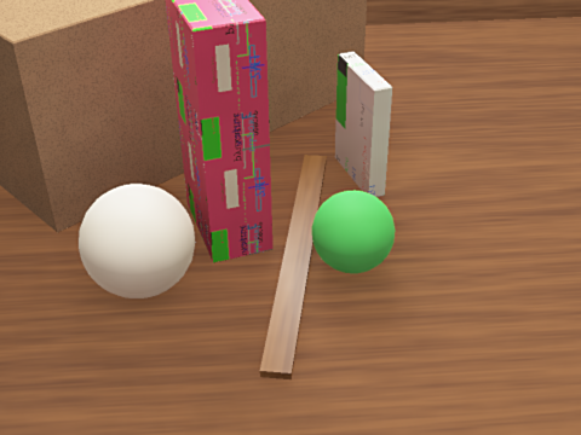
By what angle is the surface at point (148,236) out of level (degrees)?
51 degrees.
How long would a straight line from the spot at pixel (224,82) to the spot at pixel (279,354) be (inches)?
5.0 inches.
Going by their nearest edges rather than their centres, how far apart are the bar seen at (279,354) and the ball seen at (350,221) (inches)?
0.3 inches.
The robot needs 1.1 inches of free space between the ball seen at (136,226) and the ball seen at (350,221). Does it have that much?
Yes.
